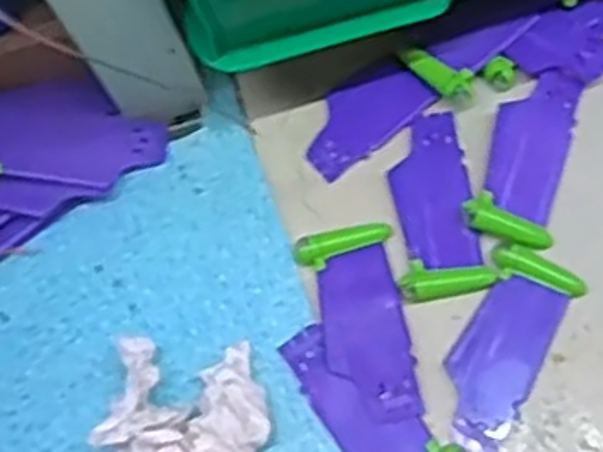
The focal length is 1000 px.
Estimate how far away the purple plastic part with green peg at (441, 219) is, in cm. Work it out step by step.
Edge pixels: (417, 118), (468, 293)
True size: about 8.6 cm
Size in pixels = sqrt((468 - 417)^2 + (293 - 118)^2) = 182 px
Distance = focal length * true size / size in pixels = 1000 * 8.6 / 182 = 47.3 cm
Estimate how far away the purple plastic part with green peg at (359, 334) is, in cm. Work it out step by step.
Edge pixels: (342, 228), (379, 418)
True size: about 8.7 cm
Size in pixels = sqrt((379 - 342)^2 + (418 - 228)^2) = 194 px
Distance = focal length * true size / size in pixels = 1000 * 8.7 / 194 = 44.8 cm
